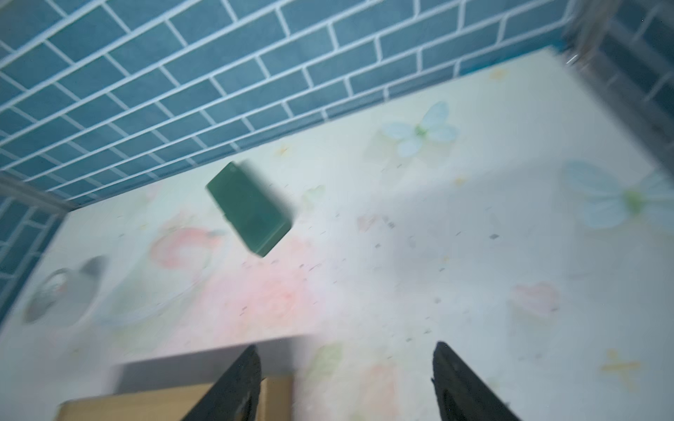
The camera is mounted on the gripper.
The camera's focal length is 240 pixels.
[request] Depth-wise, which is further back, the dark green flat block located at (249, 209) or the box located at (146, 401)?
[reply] The dark green flat block
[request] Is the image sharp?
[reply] No, it is rather soft and blurry, especially toward the edges.
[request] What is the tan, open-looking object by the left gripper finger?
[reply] A cardboard box
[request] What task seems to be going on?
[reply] A gripper seems to be moving over a table to handle the objects on it.
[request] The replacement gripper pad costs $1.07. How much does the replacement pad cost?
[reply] $1.07
